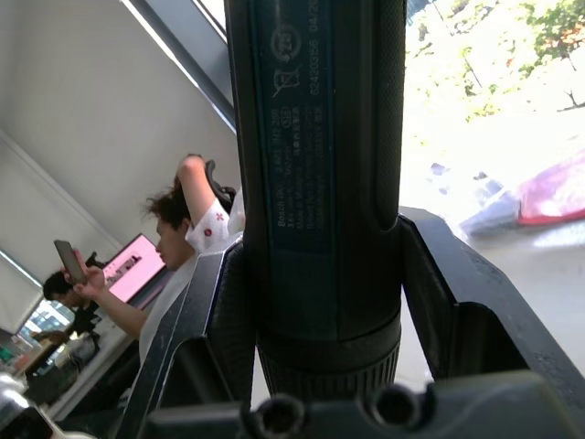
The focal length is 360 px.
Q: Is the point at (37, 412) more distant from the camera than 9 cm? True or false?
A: True.
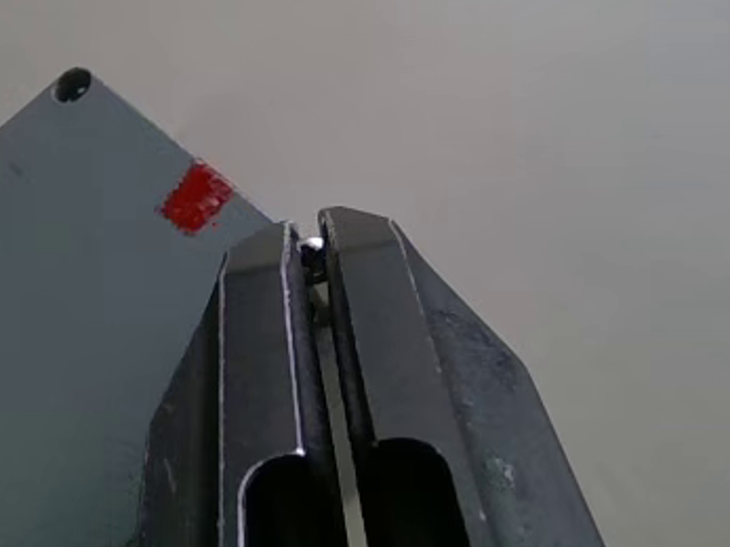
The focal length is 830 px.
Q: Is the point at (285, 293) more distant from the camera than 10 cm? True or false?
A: False.
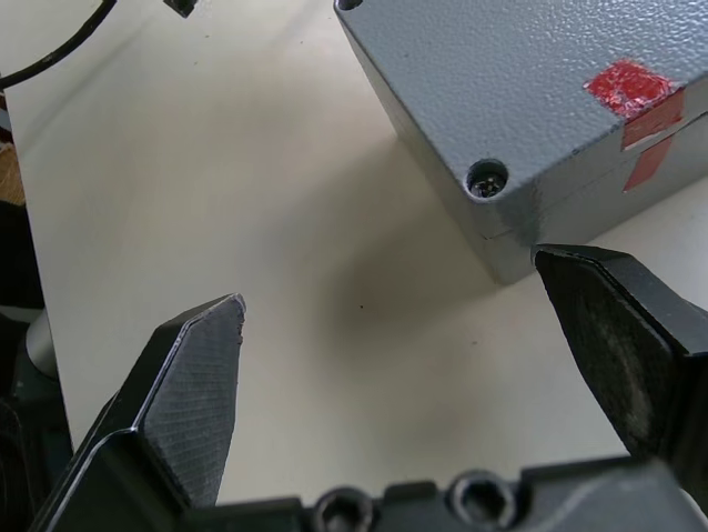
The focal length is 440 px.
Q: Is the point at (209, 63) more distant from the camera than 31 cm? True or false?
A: False.
